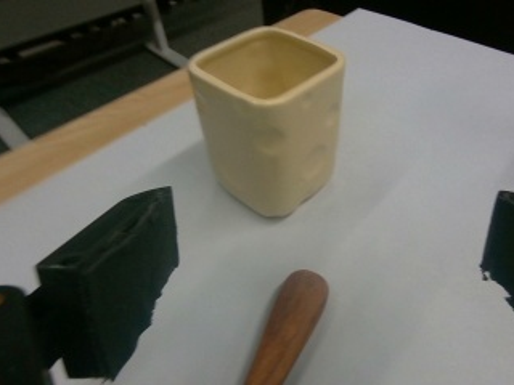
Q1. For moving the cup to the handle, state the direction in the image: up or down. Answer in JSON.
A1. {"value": "down"}

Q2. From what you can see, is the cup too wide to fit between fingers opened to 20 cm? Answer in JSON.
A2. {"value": false}

